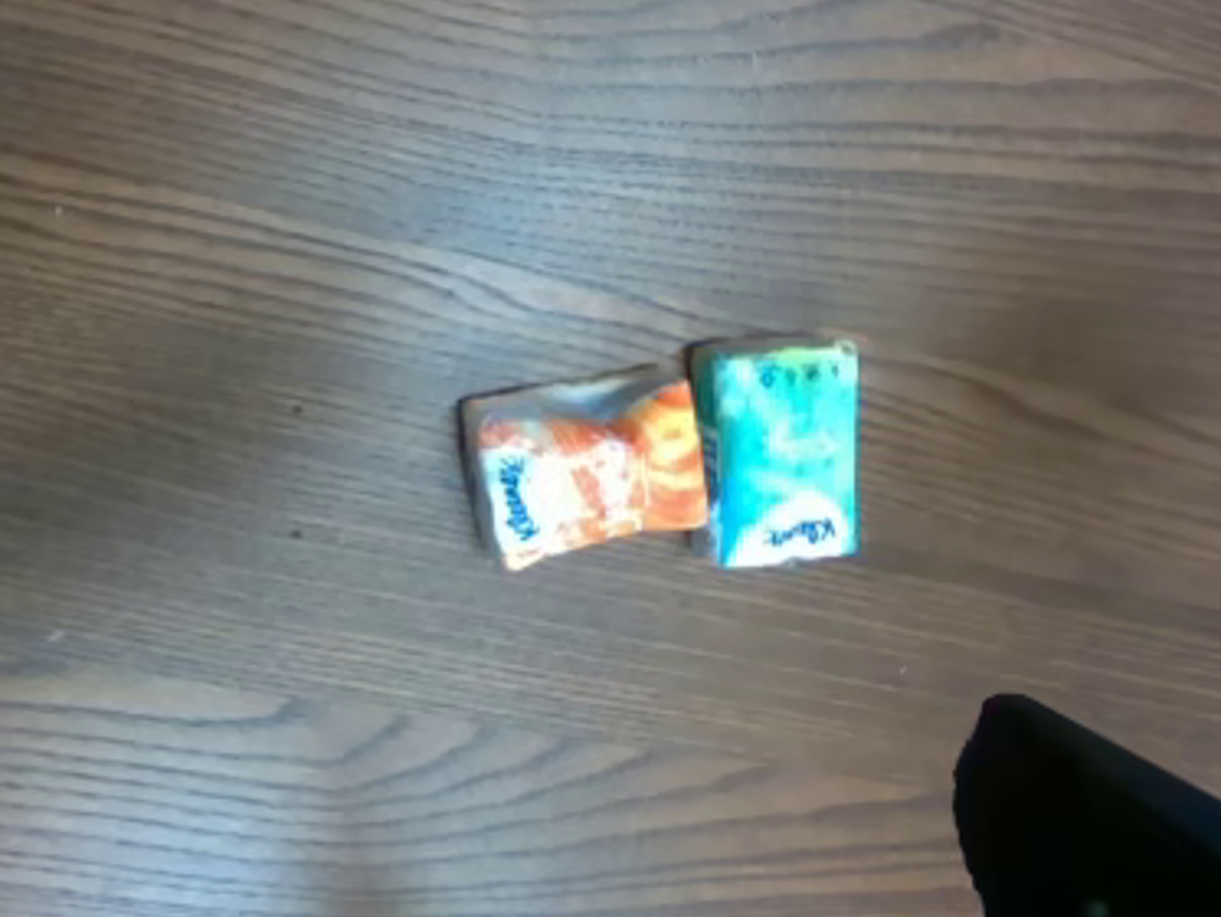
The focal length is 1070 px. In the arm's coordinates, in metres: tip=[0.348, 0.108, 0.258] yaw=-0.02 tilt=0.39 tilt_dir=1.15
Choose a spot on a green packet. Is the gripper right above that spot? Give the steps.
Green packet: pixel (770, 381)
Spot straight below the gripper: (326, 384)
Gap right in the image ≈ 0.143 m
Gap up in the image ≈ 0.004 m
Image right, in the arm's axes = (cos(yaw), sin(yaw)) = (cos(-0.02), sin(-0.02)) = (1.000, -0.020)
Image up, in the arm's axes = (-sin(yaw), cos(yaw)) = (0.020, 1.000)
Move = gap right * image right + gap up * image up = 0.143 * (1.000, -0.020) + 0.004 * (0.020, 1.000) = (0.143, 0.001) m
Goal = tip + move = (0.348, 0.108) + (0.143, 0.001) = (0.491, 0.109) m
Distance to move = sqrt(0.143^2 + 0.001^2) = 0.143 m
Lined up (within 0.02 m)? 0.143 >= 0.02, so no
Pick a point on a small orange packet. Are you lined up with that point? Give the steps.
Small orange packet: pixel (584, 447)
Spot straight below the gripper: (326, 384)
Gap right in the image ≈ 0.080 m
Gap up in the image ≈ -0.017 m
Image right, in the arm's axes = (cos(yaw), sin(yaw)) = (cos(-0.02), sin(-0.02)) = (1.000, -0.020)
Image up, in the arm's axes = (-sin(yaw), cos(yaw)) = (0.020, 1.000)
Move = gap right * image right + gap up * image up = 0.080 * (1.000, -0.020) + (-0.017) * (0.020, 1.000) = (0.080, -0.019) m
Goal = tip + move = (0.348, 0.108) + (0.080, -0.019) = (0.428, 0.089) m
Distance to move = sqrt(0.080^2 + (-0.019)^2) = 0.082 m
Lined up (within 0.02 m)? 0.082 >= 0.02, so no
